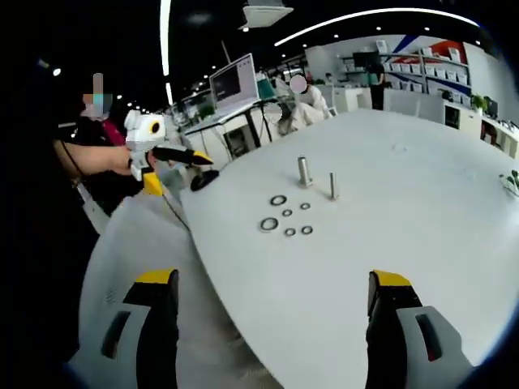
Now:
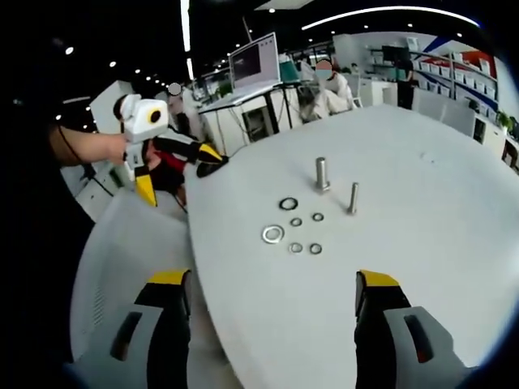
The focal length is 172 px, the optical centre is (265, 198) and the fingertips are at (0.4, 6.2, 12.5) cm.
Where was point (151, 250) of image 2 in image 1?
[157, 252]
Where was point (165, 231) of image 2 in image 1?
[168, 237]
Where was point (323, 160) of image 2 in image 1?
[304, 158]
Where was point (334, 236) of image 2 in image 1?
[321, 218]
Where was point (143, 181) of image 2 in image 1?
[151, 177]
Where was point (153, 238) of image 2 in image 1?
[158, 243]
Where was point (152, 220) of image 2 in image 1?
[155, 228]
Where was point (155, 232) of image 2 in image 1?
[159, 237]
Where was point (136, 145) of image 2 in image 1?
[140, 152]
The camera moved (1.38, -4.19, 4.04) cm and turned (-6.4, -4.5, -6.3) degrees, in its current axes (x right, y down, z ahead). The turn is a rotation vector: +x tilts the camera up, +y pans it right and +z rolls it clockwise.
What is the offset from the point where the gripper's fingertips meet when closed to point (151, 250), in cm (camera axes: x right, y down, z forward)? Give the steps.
Match in image 1: (157, 252)
Lens distortion: too large to triangulate
Depth ≈ 23.7 cm
Right of the camera ≈ -19.6 cm
Down from the camera ≈ 8.9 cm
Offset = (right, down, depth) − fingertips = (-19.6, 8.9, 23.7) − (0.4, 6.2, 12.5) = (-20.0, 2.7, 11.2) cm
If I closed now, would that point be between the fingertips? no
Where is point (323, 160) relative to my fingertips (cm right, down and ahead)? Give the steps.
Match in image 1: (304, 158)
Lens distortion: small
Corrected for the turn = (304, 158) rotated by (6.4, 4.5, 6.3) degrees = (326, 142)
Shift in y = 142 − 160 = -18 px
Pixels from centre = 142 − 198 = -56 px
Depth = (focal length × move down − pixels from centre × move ahead) ÷ shift = (172 × (-4.19) − (-56) × 4.04) ÷ (-18) = (-720.68 − (-226.24)) ÷ (-18) = -494.44 ÷ (-18) = 27.5 cm
Right of the camera ≈ 9.8 cm
Down from the camera ≈ -6.4 cm
Offset = (right, down, depth) − fingertips = (9.8, -6.4, 27.5) − (0.4, 6.2, 12.5) = (9.4, -12.6, 15.0) cm
If I closed now, would that point be between the fingertips? no
